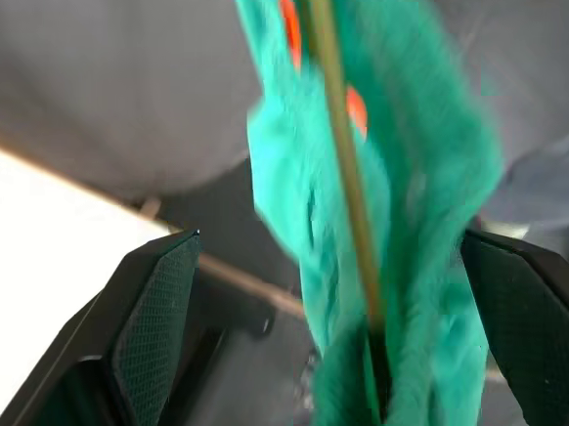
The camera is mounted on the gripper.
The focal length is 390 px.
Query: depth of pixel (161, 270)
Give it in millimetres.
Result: ~79 millimetres
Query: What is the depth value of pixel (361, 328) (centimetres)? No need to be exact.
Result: ~8 centimetres
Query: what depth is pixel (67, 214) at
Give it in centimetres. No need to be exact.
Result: ~32 centimetres
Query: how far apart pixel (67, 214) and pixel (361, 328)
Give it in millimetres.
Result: ~309 millimetres
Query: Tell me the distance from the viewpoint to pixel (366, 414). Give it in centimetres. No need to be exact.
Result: ~8 centimetres
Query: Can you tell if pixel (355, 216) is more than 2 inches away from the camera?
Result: Yes
